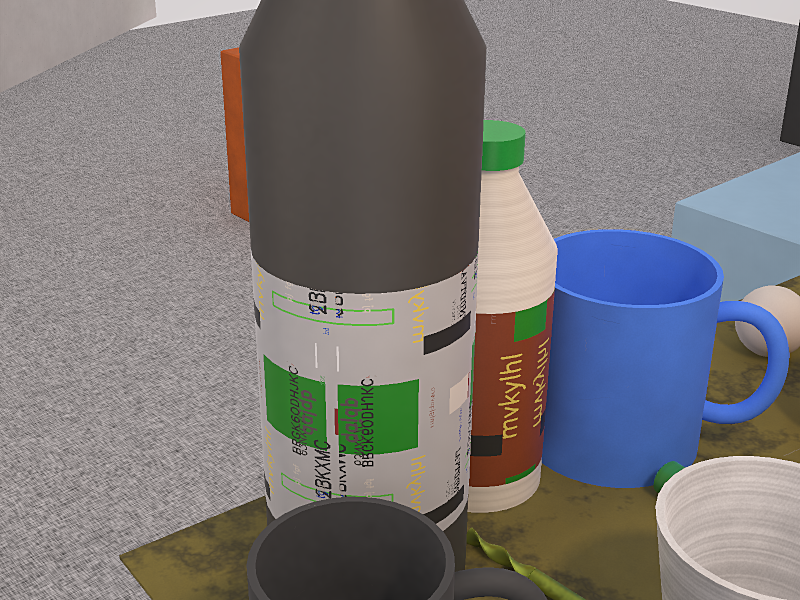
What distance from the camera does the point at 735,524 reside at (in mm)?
444

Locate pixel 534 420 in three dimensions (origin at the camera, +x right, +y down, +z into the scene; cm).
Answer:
(6.3, 5.7, 52.2)

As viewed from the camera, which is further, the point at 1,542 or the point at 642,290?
the point at 1,542

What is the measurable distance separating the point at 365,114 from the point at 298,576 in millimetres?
175

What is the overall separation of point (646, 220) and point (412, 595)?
277.7 centimetres

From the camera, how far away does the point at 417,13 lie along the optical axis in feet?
1.19

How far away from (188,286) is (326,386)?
2341 mm

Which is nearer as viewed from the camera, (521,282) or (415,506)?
(415,506)

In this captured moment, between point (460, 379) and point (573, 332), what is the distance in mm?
110

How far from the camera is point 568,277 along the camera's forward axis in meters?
0.59

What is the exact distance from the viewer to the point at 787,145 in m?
3.68

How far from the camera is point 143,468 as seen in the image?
202.4 cm

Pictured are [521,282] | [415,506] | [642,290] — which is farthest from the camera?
[642,290]

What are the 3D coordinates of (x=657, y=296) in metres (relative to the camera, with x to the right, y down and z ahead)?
(0.137, -0.002, 0.592)

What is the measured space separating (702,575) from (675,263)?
9.22 inches

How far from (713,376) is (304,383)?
0.32 m

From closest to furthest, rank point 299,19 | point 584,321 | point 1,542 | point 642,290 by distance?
point 299,19, point 584,321, point 642,290, point 1,542

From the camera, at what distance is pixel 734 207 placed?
2.48 m

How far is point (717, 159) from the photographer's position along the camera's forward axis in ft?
11.65

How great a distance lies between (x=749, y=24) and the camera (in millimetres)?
5270

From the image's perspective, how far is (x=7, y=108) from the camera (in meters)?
4.00

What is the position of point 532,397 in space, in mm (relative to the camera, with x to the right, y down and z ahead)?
(61, 45, 513)
